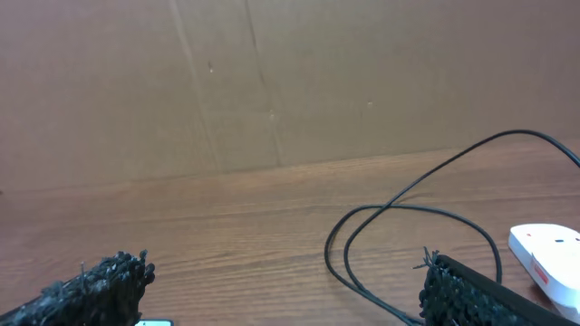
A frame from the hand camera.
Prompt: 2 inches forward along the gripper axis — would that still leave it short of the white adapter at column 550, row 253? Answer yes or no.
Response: yes

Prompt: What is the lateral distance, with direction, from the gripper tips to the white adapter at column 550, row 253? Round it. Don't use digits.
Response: nine inches right

